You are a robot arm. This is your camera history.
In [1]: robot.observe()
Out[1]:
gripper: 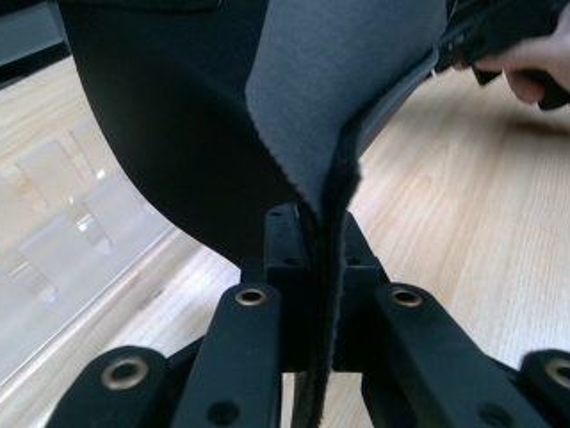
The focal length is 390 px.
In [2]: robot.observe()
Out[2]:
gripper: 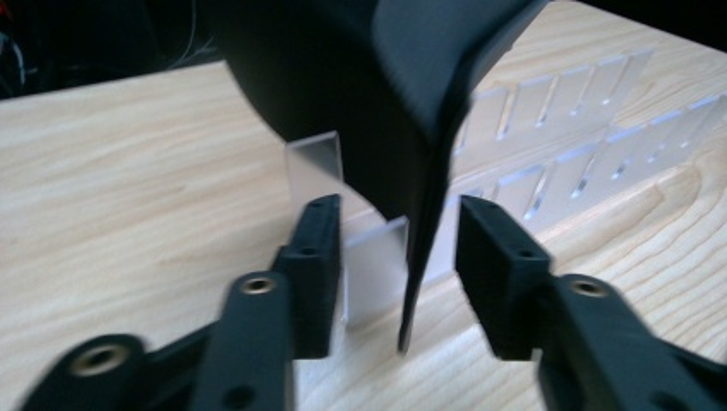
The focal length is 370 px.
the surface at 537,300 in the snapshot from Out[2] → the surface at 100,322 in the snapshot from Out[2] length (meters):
0.213
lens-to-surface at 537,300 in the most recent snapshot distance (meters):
0.075
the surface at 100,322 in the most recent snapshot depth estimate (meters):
0.193
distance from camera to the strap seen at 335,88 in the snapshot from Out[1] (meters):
0.067
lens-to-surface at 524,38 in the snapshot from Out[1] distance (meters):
0.303
